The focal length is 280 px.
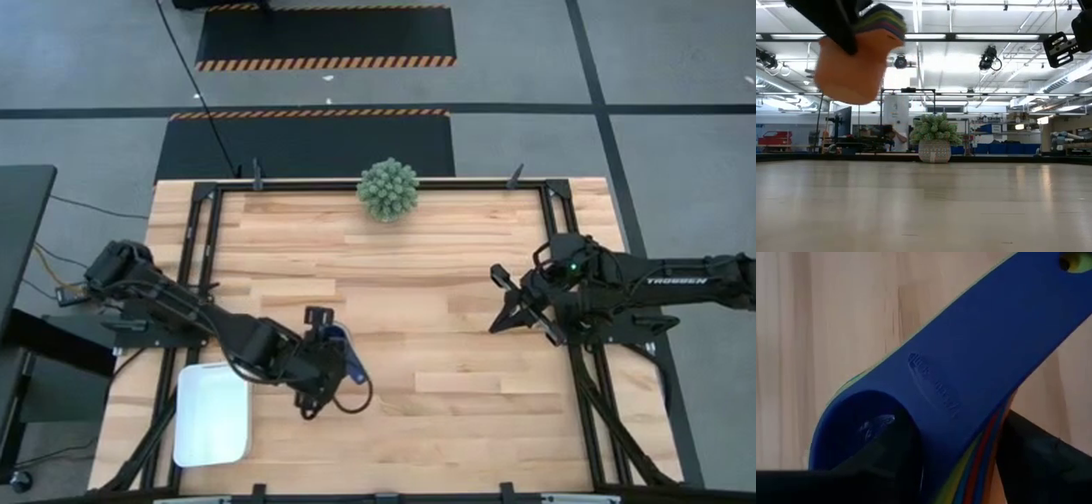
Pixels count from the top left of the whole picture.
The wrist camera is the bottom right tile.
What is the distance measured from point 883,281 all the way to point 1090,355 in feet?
0.696

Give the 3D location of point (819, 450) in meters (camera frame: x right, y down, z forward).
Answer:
(-0.039, 0.027, 0.107)

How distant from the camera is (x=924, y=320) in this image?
0.275 meters

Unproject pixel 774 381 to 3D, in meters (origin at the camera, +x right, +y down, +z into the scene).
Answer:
(-0.178, 0.004, 0.340)

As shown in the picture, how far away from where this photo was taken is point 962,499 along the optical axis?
9.2 centimetres

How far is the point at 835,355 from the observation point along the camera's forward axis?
31.1 cm

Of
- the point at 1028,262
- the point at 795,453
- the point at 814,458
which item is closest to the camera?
the point at 1028,262

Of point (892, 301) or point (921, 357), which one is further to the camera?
point (892, 301)

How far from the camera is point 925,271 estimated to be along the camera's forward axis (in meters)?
0.279

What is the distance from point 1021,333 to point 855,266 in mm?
280

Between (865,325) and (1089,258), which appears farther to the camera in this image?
(865,325)

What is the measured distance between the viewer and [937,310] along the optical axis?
27.1 centimetres

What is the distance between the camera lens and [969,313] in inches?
3.33

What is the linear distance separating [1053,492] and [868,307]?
0.275 m

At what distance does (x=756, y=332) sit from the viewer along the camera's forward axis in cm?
35.8

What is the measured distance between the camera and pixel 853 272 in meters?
0.312

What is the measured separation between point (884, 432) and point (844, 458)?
0.132 feet

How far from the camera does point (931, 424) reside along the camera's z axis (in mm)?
82

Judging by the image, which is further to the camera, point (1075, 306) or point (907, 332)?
point (907, 332)

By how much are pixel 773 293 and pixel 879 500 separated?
1.235 ft

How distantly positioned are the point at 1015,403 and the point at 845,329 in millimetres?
196

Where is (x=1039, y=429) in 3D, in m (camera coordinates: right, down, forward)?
(0.035, 0.016, 0.083)

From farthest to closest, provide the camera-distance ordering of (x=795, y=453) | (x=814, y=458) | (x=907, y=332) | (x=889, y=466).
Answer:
1. (x=795, y=453)
2. (x=907, y=332)
3. (x=814, y=458)
4. (x=889, y=466)
